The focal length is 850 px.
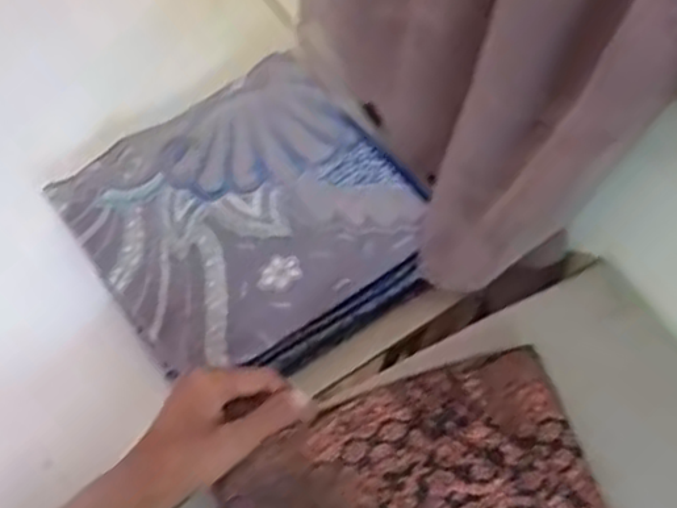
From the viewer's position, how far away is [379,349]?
786mm

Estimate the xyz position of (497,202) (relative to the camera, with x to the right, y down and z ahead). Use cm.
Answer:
(11.8, -3.8, 65.0)

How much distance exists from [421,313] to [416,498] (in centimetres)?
26.0

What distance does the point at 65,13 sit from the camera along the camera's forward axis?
3.340 feet

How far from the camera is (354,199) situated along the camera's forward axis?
31.30 inches

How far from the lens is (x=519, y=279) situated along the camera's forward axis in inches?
28.69

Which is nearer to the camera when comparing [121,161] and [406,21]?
[406,21]

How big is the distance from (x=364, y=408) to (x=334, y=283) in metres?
0.20

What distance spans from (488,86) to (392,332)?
278 mm

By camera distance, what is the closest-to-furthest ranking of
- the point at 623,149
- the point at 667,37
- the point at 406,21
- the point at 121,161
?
1. the point at 667,37
2. the point at 623,149
3. the point at 406,21
4. the point at 121,161

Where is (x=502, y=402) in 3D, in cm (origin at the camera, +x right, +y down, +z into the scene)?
(11.2, 10.3, 59.6)

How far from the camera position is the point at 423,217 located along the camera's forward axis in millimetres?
781

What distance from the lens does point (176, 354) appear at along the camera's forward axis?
0.70 m

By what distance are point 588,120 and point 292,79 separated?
37.4 cm

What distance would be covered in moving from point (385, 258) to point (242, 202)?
14.2cm

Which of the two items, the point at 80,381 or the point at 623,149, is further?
the point at 80,381

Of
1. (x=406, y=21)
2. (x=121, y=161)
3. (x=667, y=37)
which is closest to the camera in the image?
(x=667, y=37)

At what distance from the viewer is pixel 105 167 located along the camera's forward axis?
774 mm

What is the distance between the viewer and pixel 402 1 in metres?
0.66

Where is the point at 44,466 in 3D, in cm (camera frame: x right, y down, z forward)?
(-25.1, 18.1, 69.6)

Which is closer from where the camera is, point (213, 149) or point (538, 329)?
point (538, 329)

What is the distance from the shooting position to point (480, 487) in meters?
0.57

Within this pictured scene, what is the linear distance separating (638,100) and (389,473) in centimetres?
27.3
